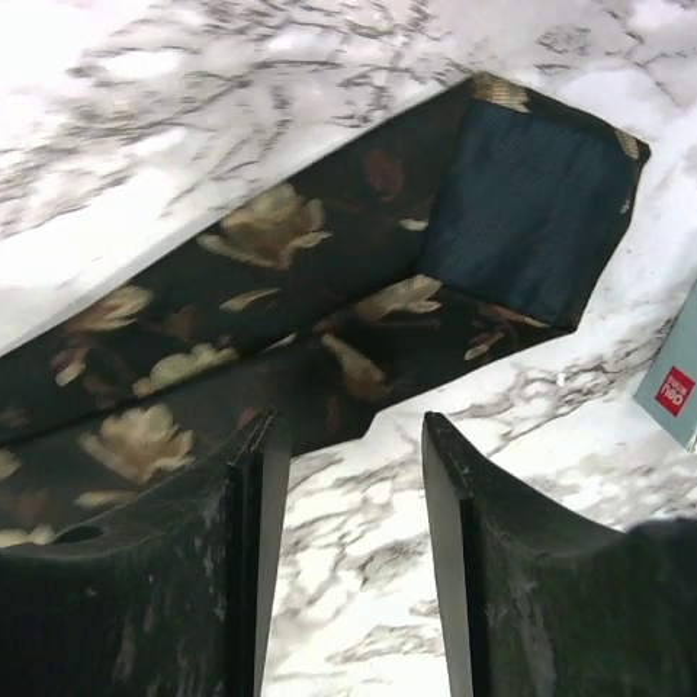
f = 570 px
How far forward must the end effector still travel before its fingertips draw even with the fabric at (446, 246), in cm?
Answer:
4.4 cm
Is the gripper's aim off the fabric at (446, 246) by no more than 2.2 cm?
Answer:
no
